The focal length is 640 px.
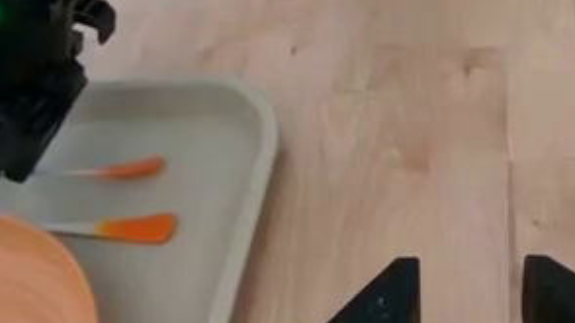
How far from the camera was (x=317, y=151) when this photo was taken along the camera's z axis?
40.7 cm

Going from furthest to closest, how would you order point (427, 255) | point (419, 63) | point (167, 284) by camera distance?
point (419, 63), point (167, 284), point (427, 255)

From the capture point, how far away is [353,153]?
1.299ft

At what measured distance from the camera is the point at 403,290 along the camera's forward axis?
3.50 inches

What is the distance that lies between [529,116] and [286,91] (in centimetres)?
16.9

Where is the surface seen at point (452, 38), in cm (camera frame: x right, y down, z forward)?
(11.4, -8.5, 42.8)

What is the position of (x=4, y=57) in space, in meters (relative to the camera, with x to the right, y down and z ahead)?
(-0.139, -0.052, 0.353)

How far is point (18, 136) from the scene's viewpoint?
354 mm

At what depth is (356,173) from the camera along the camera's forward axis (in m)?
0.39

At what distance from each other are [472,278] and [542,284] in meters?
0.24

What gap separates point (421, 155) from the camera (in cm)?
37.6

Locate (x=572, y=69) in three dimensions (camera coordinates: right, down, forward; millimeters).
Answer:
(179, -59, 376)

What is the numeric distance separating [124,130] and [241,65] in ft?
0.31

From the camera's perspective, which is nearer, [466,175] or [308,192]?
[466,175]

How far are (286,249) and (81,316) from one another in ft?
0.37

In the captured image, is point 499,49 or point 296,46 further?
point 296,46

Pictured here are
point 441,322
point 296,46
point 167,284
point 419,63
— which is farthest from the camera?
point 296,46

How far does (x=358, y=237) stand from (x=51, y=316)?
17.7 centimetres

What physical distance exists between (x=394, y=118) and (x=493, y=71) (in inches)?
2.85

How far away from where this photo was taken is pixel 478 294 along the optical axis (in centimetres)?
31.1

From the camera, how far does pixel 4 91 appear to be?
1.208ft

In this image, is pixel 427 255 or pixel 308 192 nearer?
pixel 427 255

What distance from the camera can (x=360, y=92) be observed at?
1.395 feet
